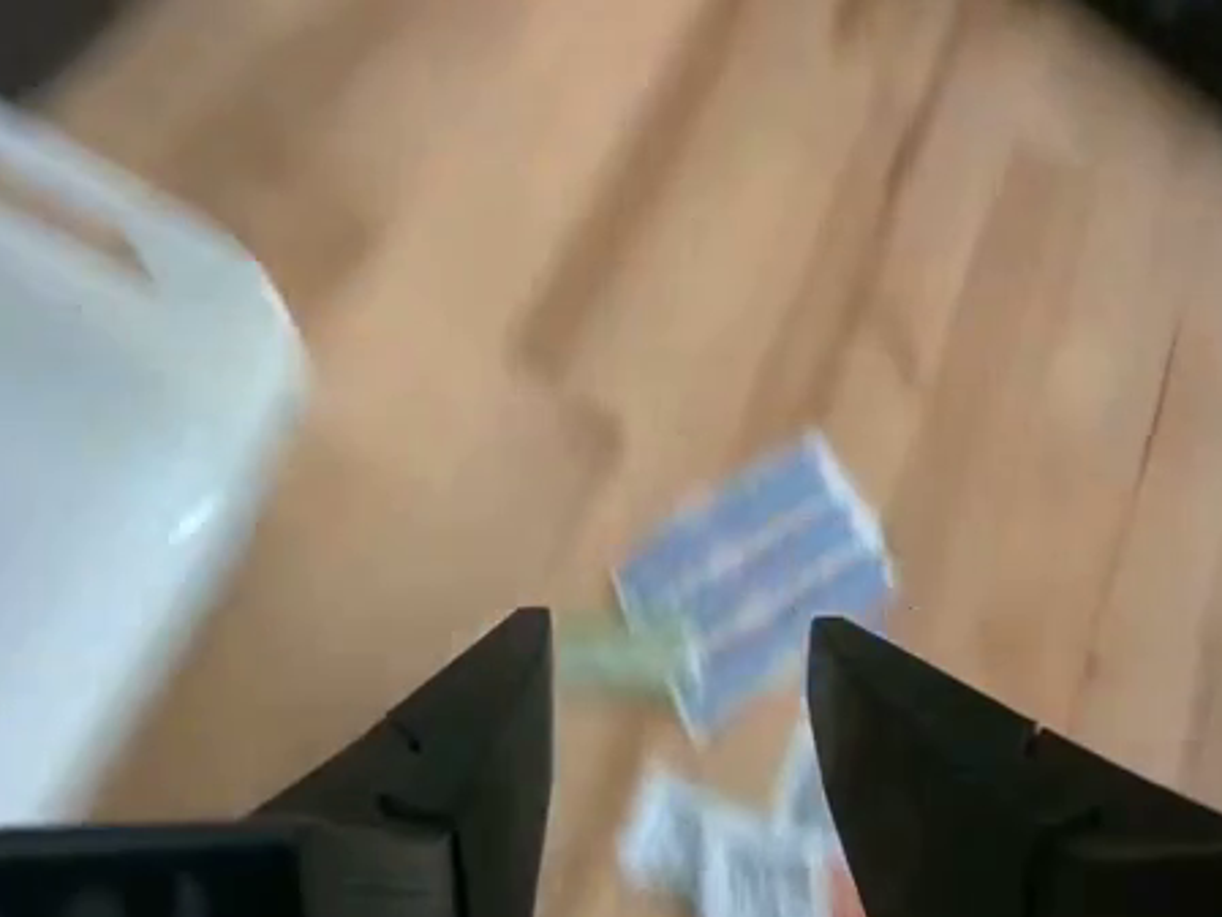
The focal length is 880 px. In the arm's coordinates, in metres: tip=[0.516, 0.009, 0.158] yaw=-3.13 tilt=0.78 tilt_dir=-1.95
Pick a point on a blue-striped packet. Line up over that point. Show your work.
Blue-striped packet: at (760, 567)
Where the gripper would land: (474, 740)
Offset right in the image ~ 0.084 m
Offset up in the image ~ 0.052 m
Image right, in the arm's axes = (cos(yaw), sin(yaw)) = (cos(-3.13), sin(-3.13)) = (-1.000, -0.012)
Image up, in the arm's axes = (-sin(yaw), cos(yaw)) = (0.012, -1.000)
Move = offset right * image right + offset up * image up = 0.084 * (-1.000, -0.012) + 0.052 * (0.012, -1.000) = (-0.083, -0.053) m
New position = tip + move = (0.516, 0.009) + (-0.083, -0.053) = (0.433, -0.044) m
Distance to move = sqrt((-0.083)**2 + (-0.053)**2) = 0.098 m
Lined up to begin with (within 0.02 m)? 0.098 >= 0.02, so no
